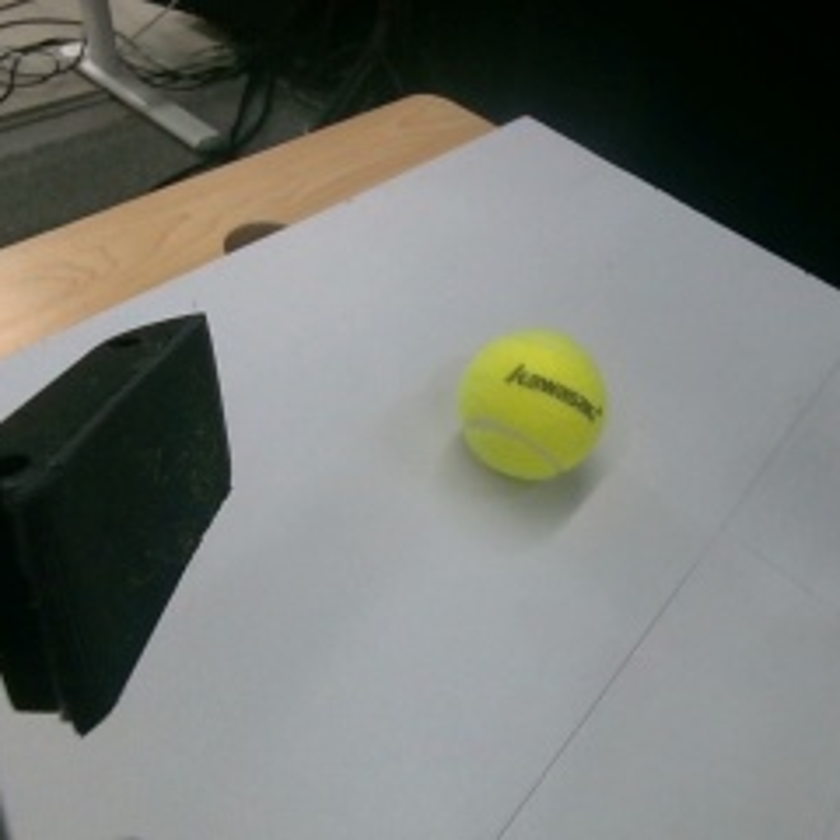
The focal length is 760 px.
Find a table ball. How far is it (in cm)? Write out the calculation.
Pixel: (537, 407)
Endpoints: (533, 330), (533, 481)
Span in pixels = 481 - 330 = 151 px
Real span ≈ 6.6 cm
Depth = focal length × real span / span in pixels = 760 × 6.6 / 151 = 33.2 cm
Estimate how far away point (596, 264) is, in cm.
49.1
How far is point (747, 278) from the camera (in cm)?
51.5
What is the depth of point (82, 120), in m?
1.691
